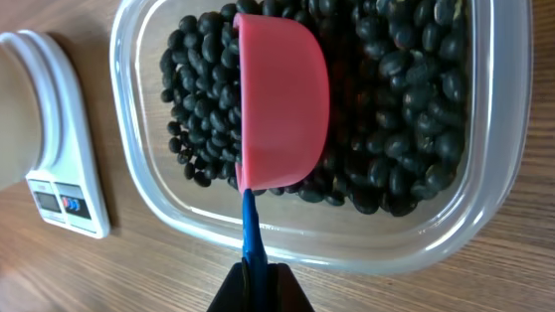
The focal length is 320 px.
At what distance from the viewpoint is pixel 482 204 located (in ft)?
0.267

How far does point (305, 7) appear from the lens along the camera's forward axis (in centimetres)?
12.8

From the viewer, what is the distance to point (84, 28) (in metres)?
0.293

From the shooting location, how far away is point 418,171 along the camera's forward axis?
0.112 metres

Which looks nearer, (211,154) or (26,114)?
(211,154)

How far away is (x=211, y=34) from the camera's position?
144mm

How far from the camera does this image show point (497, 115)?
77 millimetres

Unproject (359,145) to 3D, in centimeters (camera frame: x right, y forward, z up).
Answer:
(3.1, 12.4, 0.4)

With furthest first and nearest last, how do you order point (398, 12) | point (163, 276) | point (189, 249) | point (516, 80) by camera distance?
point (163, 276) → point (189, 249) → point (398, 12) → point (516, 80)

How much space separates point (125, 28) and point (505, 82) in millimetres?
149

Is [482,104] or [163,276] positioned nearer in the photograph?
[482,104]

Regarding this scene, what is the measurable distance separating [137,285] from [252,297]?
0.310 meters

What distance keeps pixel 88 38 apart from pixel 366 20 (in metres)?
0.284

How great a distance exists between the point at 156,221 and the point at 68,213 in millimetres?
143

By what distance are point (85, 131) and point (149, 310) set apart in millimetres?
197

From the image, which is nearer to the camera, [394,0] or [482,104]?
[482,104]

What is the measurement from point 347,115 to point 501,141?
0.056 meters

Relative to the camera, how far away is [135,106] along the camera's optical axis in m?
0.161

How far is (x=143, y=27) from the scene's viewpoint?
0.494 ft

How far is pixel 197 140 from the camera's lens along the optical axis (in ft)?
0.533

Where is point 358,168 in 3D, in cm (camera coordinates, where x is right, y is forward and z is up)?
(3.1, 12.6, -0.5)

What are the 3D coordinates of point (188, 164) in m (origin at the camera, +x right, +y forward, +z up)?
(-0.048, 0.171, -0.005)

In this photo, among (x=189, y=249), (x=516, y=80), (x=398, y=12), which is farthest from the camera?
(x=189, y=249)
